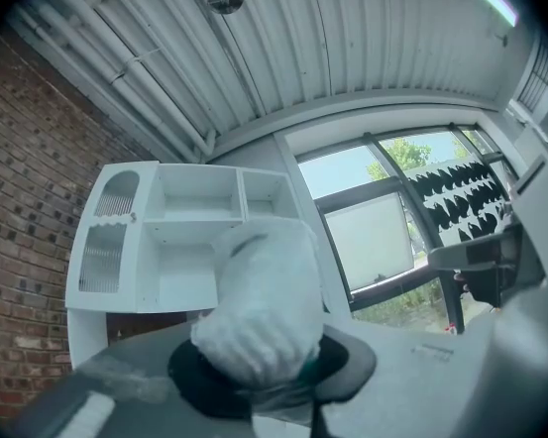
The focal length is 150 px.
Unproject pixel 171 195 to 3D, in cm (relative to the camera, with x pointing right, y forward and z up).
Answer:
(-59.3, 76.3, 14.5)

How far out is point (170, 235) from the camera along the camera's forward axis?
561 mm

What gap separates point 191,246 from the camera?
690 mm

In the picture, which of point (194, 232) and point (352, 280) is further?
point (352, 280)

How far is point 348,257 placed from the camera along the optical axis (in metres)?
1.246

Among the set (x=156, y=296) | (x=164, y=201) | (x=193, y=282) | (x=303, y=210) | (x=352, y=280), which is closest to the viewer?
(x=156, y=296)

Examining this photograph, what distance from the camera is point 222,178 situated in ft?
2.532

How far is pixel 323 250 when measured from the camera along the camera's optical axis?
2.779 ft

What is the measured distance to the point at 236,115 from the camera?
4.479 ft

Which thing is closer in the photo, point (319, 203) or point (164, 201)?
point (164, 201)

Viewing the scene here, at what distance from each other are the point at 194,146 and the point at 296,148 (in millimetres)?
1030

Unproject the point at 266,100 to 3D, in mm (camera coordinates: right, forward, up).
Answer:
(-62, 1308, 1199)

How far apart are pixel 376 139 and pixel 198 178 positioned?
1770 mm

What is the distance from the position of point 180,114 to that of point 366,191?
1.621 meters

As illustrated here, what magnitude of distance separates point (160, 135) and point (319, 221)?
143.3cm

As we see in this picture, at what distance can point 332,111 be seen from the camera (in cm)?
131.1

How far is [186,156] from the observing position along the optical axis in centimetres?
120.8
